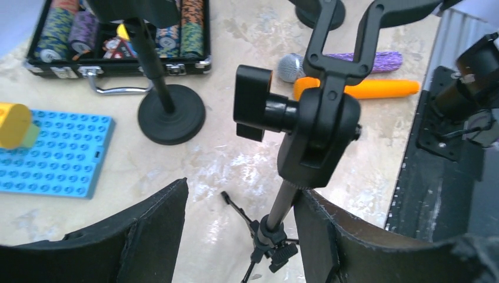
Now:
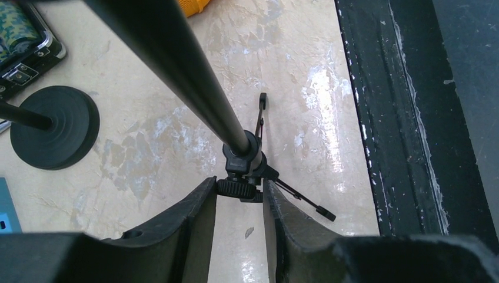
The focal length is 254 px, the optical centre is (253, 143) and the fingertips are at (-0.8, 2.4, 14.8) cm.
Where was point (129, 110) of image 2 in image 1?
[225, 135]
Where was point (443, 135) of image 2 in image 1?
out of view
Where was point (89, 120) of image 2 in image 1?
[197, 125]
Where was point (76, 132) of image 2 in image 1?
[183, 126]
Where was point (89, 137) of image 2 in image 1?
[188, 135]
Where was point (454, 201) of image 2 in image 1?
out of view
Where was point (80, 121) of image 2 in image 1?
[190, 122]
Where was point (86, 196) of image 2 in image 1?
[160, 172]
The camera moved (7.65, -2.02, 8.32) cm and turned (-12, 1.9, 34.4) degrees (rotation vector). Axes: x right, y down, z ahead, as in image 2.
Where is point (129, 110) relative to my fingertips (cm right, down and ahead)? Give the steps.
Match in image 1: (225, 135)
Lens distortion: small
Corrected for the turn = (225, 135) rotated by (12, -1.9, -34.4) degrees = (201, 104)
Disparity in x = 201 − 129 = 72 px
Pixels from centre = 201 − 253 = -52 px
Depth = (focal length × move right − pixels from centre × move ahead) / disparity = (254 × 7.65 − (-52) × 8.32) / 72 = (1943.1 − (-432.64)) / 72 = 2375.74 / 72 = 33.0 cm
Right of the camera ≈ -16.3 cm
Down from the camera ≈ -4.3 cm
Offset = (right, down, depth) − fingertips = (-16.3, -4.3, 33.0) − (-0.8, 2.4, 14.8) = (-15.5, -6.7, 18.2) cm
Between the fingers? no
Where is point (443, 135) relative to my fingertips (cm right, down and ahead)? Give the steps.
Match in image 1: out of view, so can't triangulate
Depth ≈ 27.8 cm
Right of the camera ≈ 21.2 cm
Down from the camera ≈ -0.9 cm
Offset = (right, down, depth) − fingertips = (21.2, -0.9, 27.8) − (-0.8, 2.4, 14.8) = (22.0, -3.3, 13.0) cm
Between the fingers? no
